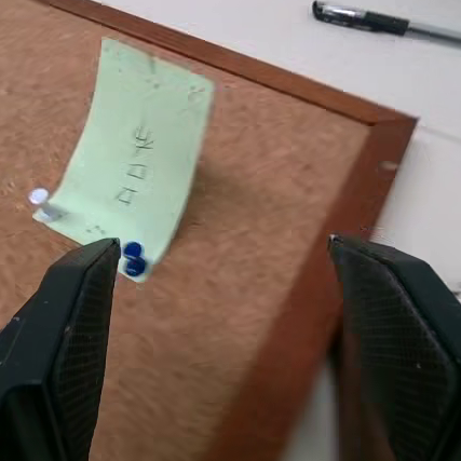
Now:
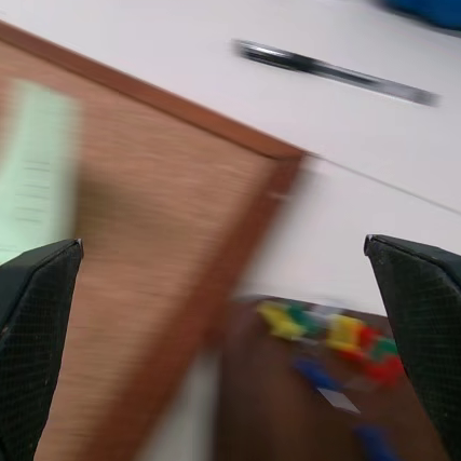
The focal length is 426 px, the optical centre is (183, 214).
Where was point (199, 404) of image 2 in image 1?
[330, 398]
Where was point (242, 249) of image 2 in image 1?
[356, 226]
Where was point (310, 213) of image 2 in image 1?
[420, 185]
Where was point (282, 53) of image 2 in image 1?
[363, 13]
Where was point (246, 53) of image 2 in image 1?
[323, 16]
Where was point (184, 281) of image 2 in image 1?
[297, 261]
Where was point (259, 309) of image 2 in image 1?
hidden
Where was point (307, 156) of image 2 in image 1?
[411, 122]
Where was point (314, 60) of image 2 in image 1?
[399, 20]
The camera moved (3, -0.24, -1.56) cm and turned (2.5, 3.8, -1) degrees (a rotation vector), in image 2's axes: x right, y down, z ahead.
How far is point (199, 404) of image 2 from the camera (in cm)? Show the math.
In image 1: (330, 398)
Lens distortion: small
Corrected for the turn = (330, 398) rotated by (-2.5, -3.8, 1) degrees = (298, 419)
Shift in x = 298 - 199 = 99 px
Pixels from centre = 298 - 183 = 115 px
Depth = (focal length × move right - pixels from centre × move ahead) / shift = (426 × 3 - 115 × (-1.56)) / 99 = (1278 - (-179.4)) / 99 = 1457.4 / 99 = 14.7 cm
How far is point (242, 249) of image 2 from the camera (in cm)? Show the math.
In image 1: (356, 226)
Lens distortion: small
Corrected for the turn = (356, 226) rotated by (-2.5, -3.8, 1) degrees = (324, 247)
Shift in x = 324 - 242 = 82 px
Pixels from centre = 324 - 183 = 141 px
Depth = (focal length × move right - pixels from centre × move ahead) / shift = (426 × 3 - 141 × (-1.56)) / 82 = (1278 - (-219.96)) / 82 = 1497.96 / 82 = 18.3 cm
